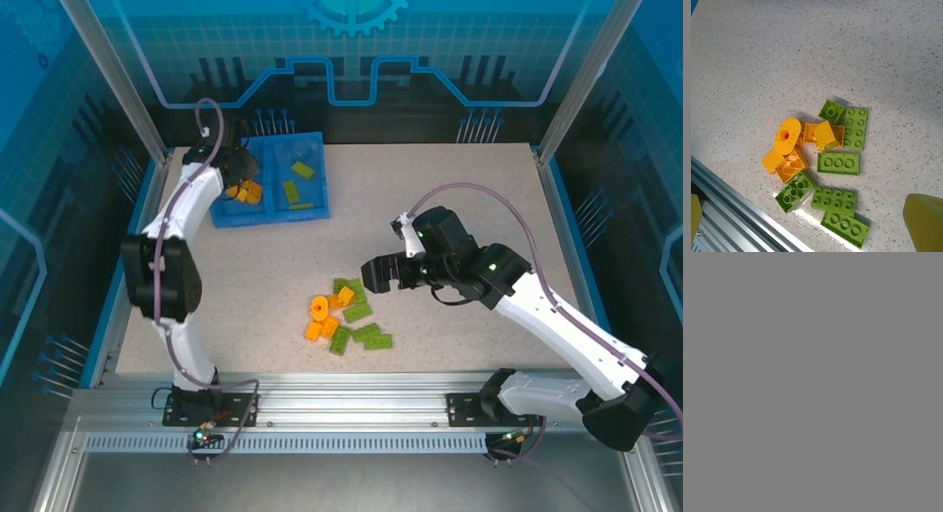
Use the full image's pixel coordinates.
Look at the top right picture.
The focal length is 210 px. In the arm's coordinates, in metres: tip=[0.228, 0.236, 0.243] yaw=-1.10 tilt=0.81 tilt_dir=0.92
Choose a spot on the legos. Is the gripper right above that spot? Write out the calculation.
Legos: at (838, 163)
Going straight down, the gripper lands at: (867, 187)
Error right in the picture ≈ -0.039 m
Error up in the picture ≈ 0.036 m
Picture right, in the arm's axes = (cos(yaw), sin(yaw)) = (cos(-1.10), sin(-1.10)) = (0.454, -0.891)
Picture up, in the arm's axes = (-sin(yaw), cos(yaw)) = (0.891, 0.454)
Move = error right × picture right + error up × picture up = -0.039 × (0.454, -0.891) + 0.036 × (0.891, 0.454) = (0.014, 0.051) m
Goal = tip + move = (0.228, 0.236) + (0.014, 0.051) = (0.242, 0.287) m
Length of the move = √(0.014² + 0.051²) = 0.053 m
Lined up (within 0.02 m)? 0.053 ≥ 0.02, so no
